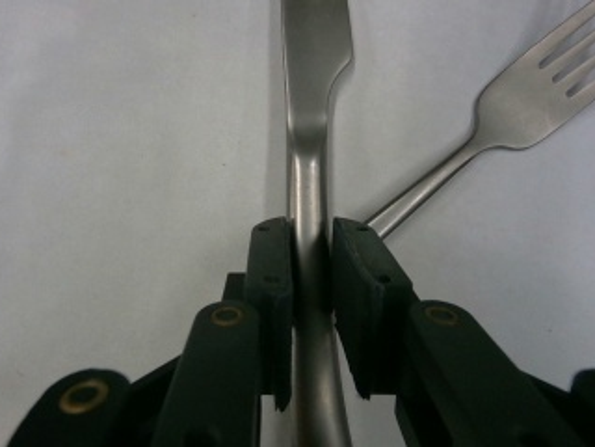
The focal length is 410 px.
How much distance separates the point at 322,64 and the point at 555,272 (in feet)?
0.295

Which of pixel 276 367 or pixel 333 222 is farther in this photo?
pixel 333 222

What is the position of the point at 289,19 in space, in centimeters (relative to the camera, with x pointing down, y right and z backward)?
(-5.8, -0.2, -11.4)

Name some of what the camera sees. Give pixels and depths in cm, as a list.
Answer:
- knife [313,112]: 11.1 cm

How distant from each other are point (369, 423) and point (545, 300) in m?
0.064

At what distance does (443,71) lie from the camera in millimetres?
127

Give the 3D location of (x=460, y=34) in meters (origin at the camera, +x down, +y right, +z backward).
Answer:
(-0.059, 0.051, -0.129)

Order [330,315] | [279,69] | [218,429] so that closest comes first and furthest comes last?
[218,429]
[330,315]
[279,69]

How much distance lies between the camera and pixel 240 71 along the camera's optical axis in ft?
0.409

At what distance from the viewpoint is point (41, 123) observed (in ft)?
0.396

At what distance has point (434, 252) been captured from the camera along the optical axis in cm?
12.0

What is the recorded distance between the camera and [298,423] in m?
0.092

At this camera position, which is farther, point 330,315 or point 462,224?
point 462,224

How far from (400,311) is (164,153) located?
85 mm

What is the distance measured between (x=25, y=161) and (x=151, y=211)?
0.043 metres

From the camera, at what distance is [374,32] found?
0.128m

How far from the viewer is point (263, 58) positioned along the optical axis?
12.5 cm

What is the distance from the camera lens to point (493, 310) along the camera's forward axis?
119 millimetres
